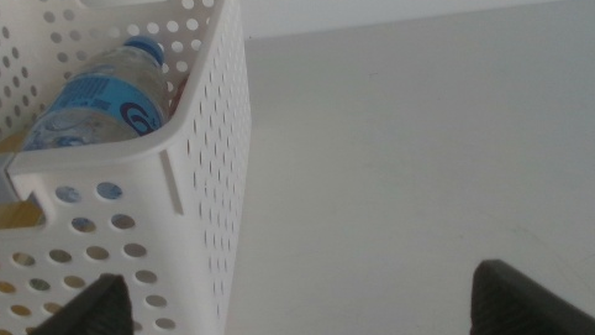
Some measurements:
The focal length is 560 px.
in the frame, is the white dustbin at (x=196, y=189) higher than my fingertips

Yes.

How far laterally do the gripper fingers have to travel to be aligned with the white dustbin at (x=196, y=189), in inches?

Approximately 1.7 inches to the left.

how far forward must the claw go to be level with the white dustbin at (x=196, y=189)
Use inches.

4.4 inches from the fingertips.

